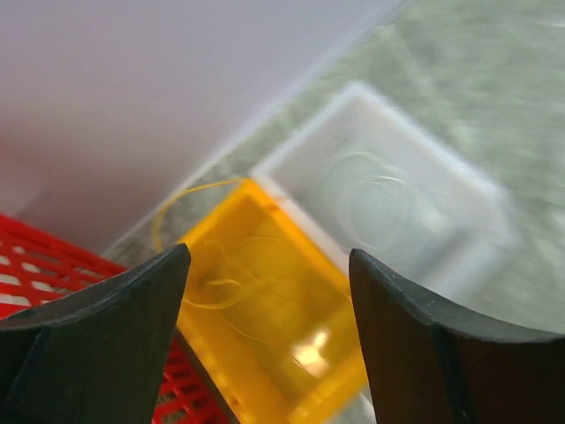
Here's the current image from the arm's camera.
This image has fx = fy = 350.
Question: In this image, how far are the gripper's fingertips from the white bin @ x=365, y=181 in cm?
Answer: Roughly 21.3 cm.

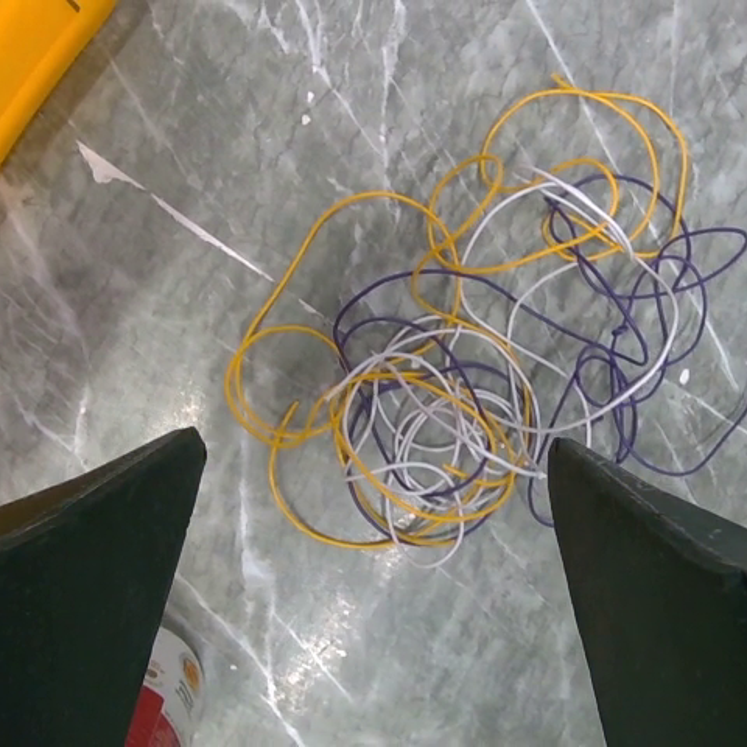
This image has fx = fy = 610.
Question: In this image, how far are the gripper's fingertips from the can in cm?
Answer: Roughly 15.2 cm.

